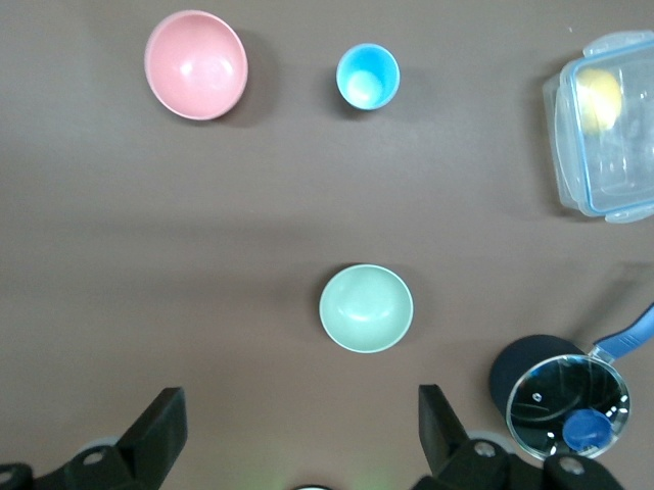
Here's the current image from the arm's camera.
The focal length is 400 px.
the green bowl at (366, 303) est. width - 0.14 metres
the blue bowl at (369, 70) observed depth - 0.54 metres
